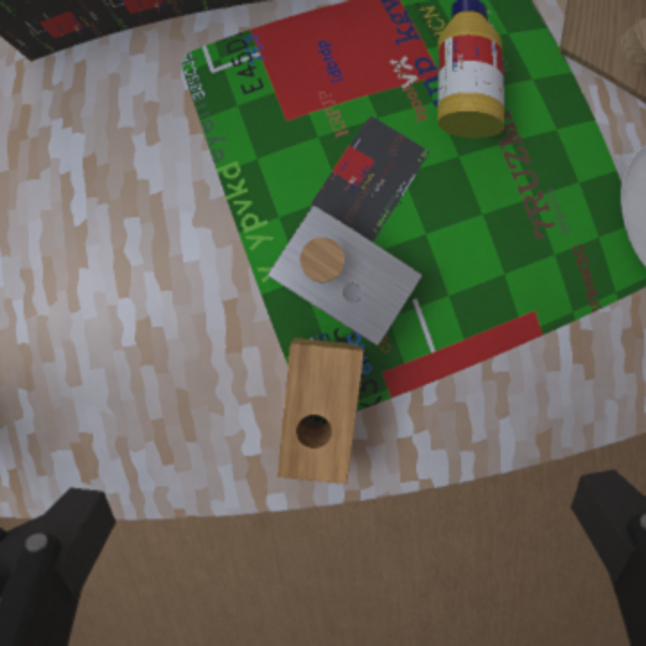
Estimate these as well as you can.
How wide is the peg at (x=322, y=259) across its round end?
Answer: Approx. 3cm
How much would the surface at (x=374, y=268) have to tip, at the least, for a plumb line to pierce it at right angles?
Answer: Approx. 0°
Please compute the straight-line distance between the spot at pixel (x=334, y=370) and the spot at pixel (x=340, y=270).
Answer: Approx. 6cm
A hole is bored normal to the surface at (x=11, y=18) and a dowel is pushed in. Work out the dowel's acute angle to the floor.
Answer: Approx. 0°
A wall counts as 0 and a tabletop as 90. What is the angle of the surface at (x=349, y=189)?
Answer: Approx. 90°
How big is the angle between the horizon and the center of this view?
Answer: Approx. 88°
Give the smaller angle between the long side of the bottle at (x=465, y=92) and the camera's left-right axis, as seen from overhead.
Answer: Approx. 85°
